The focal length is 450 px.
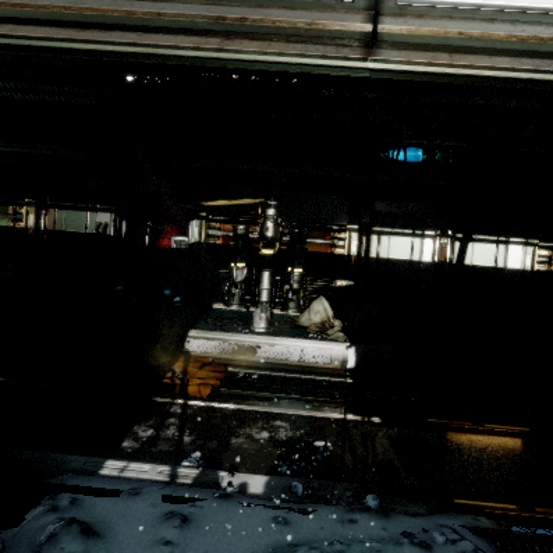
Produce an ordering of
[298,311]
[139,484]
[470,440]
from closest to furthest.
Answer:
1. [139,484]
2. [470,440]
3. [298,311]

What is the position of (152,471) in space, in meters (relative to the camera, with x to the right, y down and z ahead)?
(-1.16, 1.85, 4.84)

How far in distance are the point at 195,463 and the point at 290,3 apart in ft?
14.7

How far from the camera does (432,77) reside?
1.37 m

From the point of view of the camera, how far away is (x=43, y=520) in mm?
4109

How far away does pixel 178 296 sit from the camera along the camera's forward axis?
446 inches

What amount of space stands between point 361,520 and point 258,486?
3.45 ft

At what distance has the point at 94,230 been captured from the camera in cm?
1029

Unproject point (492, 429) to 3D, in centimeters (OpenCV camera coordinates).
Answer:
(284, 199, 577)

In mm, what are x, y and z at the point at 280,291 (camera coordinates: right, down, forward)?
(138, 289, 9950)

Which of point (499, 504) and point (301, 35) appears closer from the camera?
point (301, 35)

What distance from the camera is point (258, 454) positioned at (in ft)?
17.2

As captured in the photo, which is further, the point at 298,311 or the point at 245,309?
the point at 245,309

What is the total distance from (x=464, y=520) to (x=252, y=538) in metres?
1.89

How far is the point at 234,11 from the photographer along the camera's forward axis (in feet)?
5.83

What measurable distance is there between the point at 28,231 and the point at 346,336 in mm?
7503

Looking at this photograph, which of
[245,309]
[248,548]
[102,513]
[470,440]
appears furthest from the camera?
[245,309]

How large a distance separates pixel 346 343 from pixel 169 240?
604 cm

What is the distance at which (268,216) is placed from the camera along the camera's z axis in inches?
324

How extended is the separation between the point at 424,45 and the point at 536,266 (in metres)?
8.88

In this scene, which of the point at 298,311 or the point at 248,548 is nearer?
the point at 248,548

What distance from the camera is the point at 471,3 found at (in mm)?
2441

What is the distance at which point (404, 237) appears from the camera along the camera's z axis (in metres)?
9.30
